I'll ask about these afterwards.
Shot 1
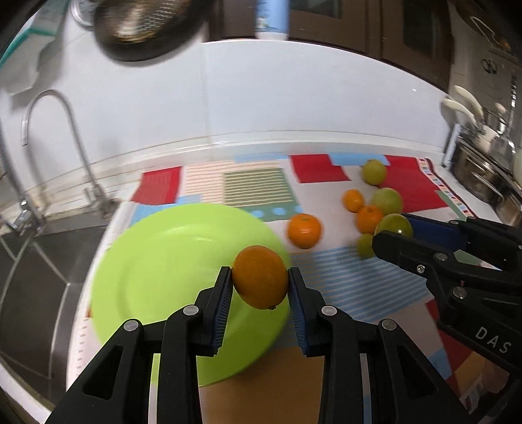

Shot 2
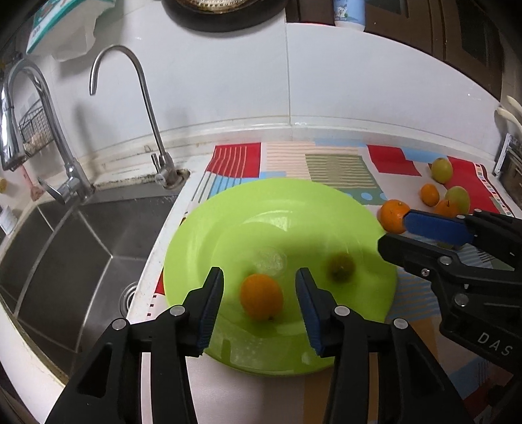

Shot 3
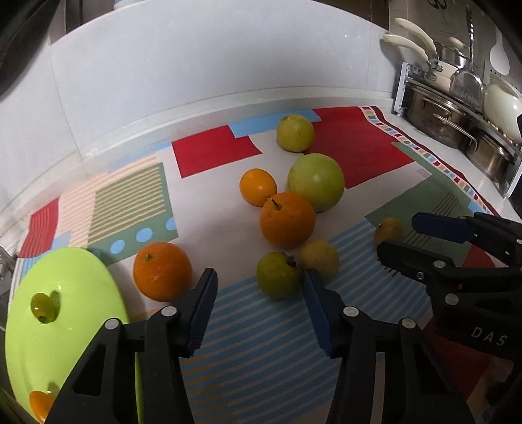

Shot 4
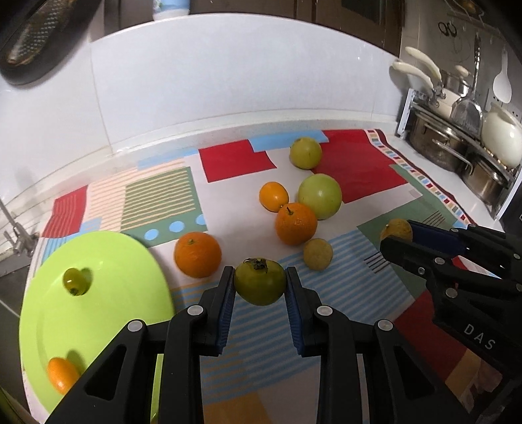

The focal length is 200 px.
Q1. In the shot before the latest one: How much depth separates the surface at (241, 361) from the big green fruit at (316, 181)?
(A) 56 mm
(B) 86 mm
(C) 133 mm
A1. (A)

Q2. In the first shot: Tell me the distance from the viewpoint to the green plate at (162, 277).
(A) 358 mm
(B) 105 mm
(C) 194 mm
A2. (C)

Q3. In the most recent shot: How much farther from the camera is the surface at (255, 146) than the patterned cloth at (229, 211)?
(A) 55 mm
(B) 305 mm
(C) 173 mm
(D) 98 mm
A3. (D)

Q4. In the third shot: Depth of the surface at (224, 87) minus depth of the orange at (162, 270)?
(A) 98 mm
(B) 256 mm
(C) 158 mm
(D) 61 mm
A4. (C)

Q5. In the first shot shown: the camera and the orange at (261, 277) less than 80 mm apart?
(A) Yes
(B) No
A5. (B)

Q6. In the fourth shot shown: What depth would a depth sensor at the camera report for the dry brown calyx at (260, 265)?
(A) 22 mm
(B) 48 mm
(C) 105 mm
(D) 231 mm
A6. (C)

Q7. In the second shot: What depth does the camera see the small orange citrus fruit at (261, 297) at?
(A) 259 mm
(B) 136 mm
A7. (B)

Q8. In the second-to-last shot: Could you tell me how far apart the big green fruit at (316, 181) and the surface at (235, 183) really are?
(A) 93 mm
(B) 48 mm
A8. (A)

